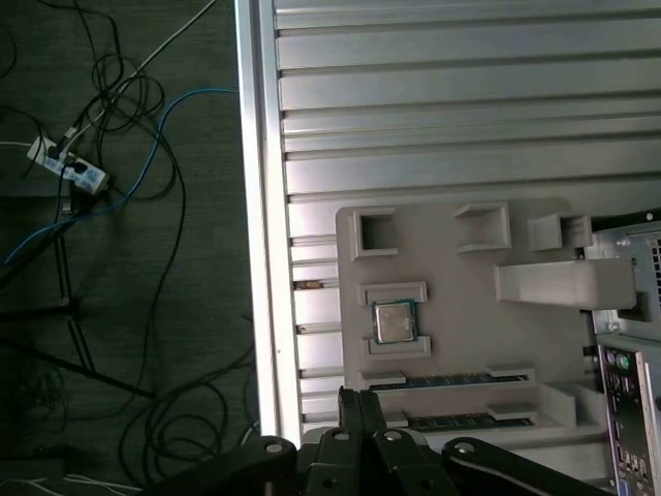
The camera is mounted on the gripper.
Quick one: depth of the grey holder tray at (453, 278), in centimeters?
Roughly 36.8 centimeters.

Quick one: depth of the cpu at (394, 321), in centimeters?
Roughly 35.2 centimeters.

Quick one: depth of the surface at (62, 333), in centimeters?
Roughly 119.5 centimeters.

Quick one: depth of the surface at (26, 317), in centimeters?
Roughly 103.3 centimeters.

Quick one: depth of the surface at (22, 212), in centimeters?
Roughly 120.1 centimeters.

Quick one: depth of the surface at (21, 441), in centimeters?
Roughly 119.7 centimeters.

